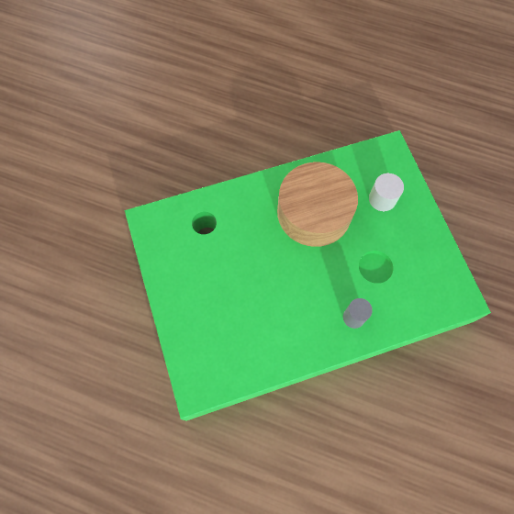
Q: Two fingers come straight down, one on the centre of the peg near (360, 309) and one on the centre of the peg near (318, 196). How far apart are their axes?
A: 2.6in
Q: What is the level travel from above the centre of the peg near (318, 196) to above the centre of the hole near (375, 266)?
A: 1.9in
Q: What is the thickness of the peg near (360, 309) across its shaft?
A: 0.5in
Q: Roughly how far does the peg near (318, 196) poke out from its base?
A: 0.8in
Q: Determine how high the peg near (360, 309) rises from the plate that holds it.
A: 0.7in
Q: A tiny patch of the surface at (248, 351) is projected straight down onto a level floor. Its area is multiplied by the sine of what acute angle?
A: 90°
